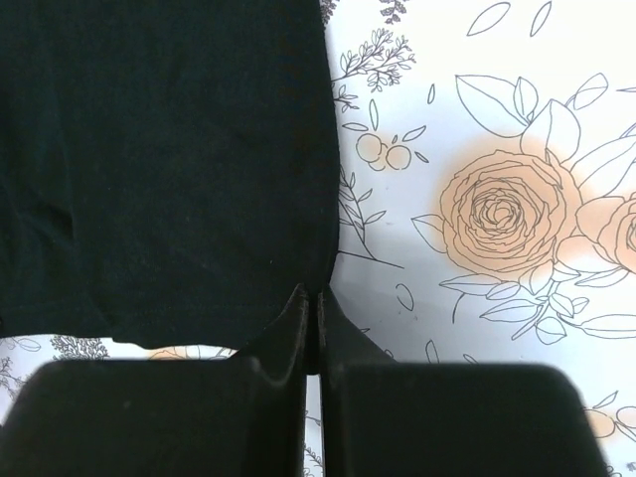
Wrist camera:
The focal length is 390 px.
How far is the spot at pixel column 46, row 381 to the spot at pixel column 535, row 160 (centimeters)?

12.6 cm

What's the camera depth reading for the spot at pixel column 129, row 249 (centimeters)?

17.3 cm

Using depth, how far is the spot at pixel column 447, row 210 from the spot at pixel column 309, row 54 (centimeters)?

6.9 cm

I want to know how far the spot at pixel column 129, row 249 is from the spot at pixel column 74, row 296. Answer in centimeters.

5.2 cm

